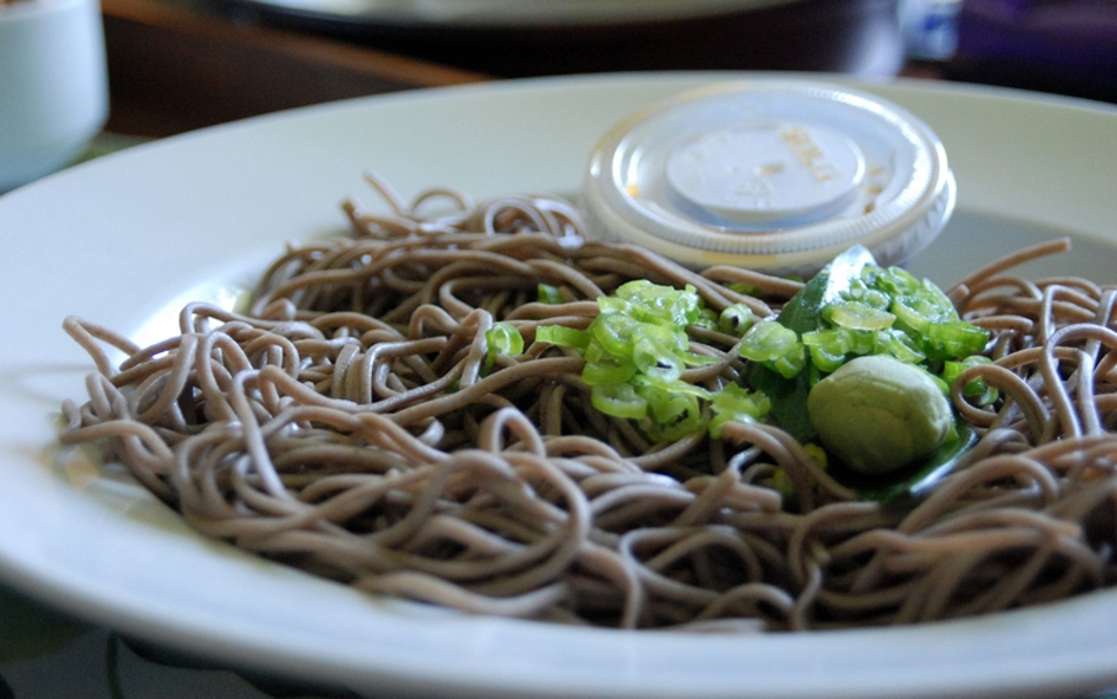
The chopped green onion at pixel 858,315 and the plastic sauce container at pixel 770,176 are 5.6 centimeters apart.
Comparing the chopped green onion at pixel 858,315 with the plastic sauce container at pixel 770,176 by longest dimension, the larger is the plastic sauce container.
In the comparison between the plastic sauce container at pixel 770,176 and the chopped green onion at pixel 858,315, the closer to the camera is the chopped green onion.
